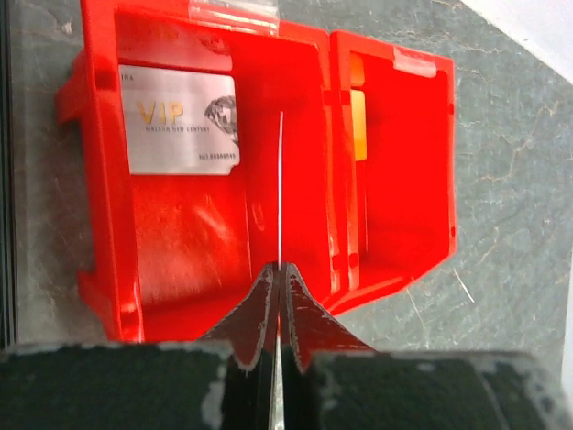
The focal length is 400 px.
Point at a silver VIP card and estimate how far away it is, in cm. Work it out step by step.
Location: (178, 120)
Opposite edges: (180, 71), (180, 174)
Size in pixels = 174 - 71 = 103 px
Real size ≈ 5.7 cm
Depth = focal length · real size / size in pixels = 400 · 5.7 / 103 = 22.1 cm
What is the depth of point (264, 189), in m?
0.253
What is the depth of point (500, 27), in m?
0.469
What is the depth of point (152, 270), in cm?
23.1
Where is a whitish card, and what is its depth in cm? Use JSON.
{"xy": [280, 183], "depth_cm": 24.0}
